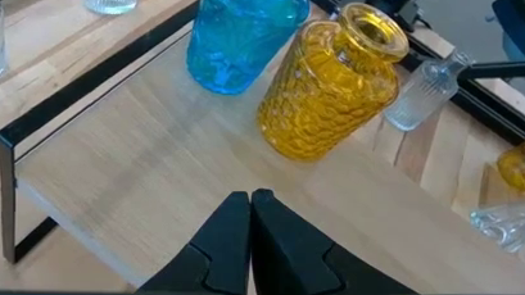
[request] The yellow vase seen at 334,87 — how wide is it in reality in cm?
[reply] 6.8
[request] how far is the blue vase seen at 254,8 from the yellow vase seen at 334,87 in real life
Give it in cm.
[reply] 6.8
[request] So how long's the yellow vase seen at 334,87 in cm?
[reply] 11.0
[request] Please tell me the depth of the yellow vase seen at 334,87 as seen from the camera. Give it in cm.
[reply] 24.5
[request] i need the depth for the blue vase seen at 254,8
Give it in cm.
[reply] 25.3
